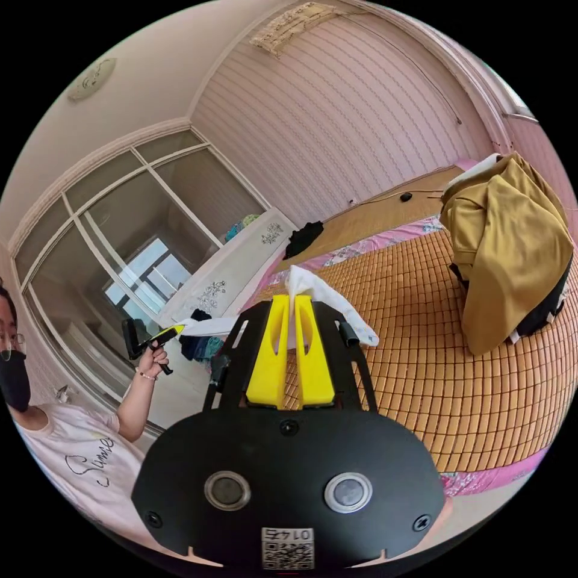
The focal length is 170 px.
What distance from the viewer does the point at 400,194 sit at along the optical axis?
3.390ft

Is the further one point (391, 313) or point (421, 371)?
point (391, 313)

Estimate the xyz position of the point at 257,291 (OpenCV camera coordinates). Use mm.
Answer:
(-317, -42, 1613)

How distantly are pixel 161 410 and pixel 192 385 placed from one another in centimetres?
41.3

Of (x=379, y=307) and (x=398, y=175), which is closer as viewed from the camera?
(x=379, y=307)

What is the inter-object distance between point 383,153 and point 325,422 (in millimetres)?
1856

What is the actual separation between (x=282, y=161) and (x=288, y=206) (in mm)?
566

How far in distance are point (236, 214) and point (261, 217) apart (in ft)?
1.084

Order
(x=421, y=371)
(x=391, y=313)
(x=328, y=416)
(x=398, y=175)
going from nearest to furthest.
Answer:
(x=328, y=416) → (x=421, y=371) → (x=391, y=313) → (x=398, y=175)

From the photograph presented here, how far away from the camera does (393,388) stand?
12.81 inches

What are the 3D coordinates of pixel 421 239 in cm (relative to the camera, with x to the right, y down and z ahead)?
(56.5, -24.1, 58.2)

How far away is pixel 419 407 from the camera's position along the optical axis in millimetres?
252

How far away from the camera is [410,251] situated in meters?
0.589

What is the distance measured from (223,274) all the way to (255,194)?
1186 mm

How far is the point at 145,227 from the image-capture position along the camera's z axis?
4.061 ft

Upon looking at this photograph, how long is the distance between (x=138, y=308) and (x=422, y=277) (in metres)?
1.922

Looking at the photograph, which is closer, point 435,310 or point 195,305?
point 435,310

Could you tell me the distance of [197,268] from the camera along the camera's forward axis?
1.534 metres

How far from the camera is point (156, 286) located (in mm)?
1284

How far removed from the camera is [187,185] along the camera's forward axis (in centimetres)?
150.2

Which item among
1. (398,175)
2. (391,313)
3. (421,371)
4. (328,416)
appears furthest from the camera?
(398,175)

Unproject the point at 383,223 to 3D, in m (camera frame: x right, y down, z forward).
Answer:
(0.577, -0.449, 0.915)

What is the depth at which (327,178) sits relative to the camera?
150.8 centimetres
